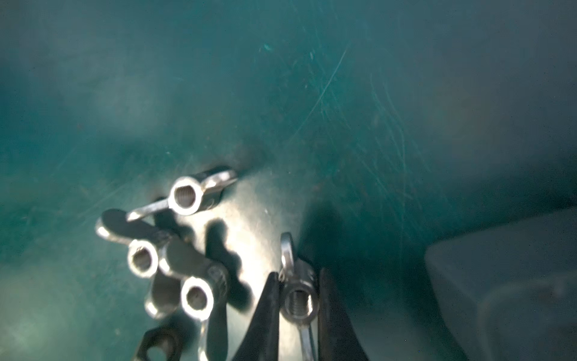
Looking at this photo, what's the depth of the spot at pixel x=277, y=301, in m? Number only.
0.071
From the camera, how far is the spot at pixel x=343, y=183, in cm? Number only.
9.6
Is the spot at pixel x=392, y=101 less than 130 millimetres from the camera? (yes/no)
yes
